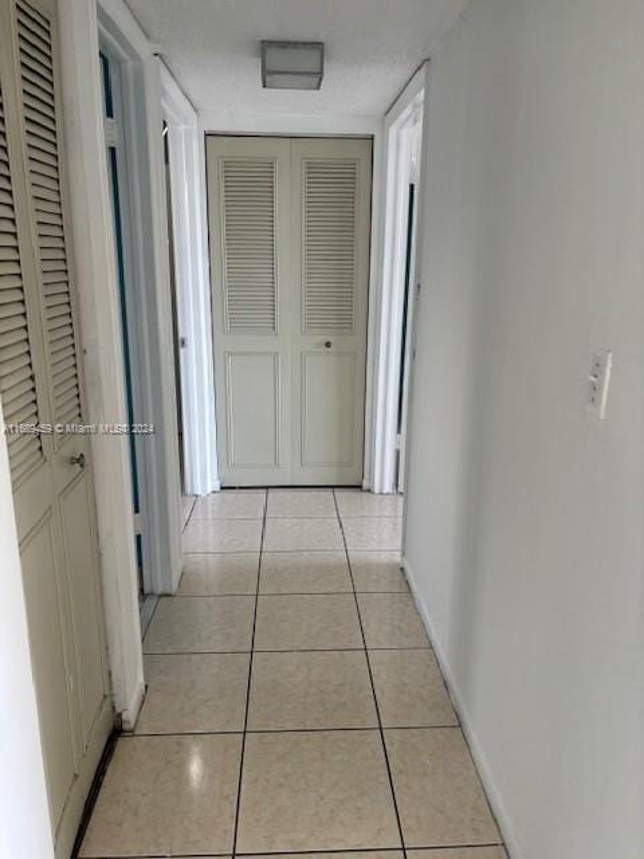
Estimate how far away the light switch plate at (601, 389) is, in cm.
112.4
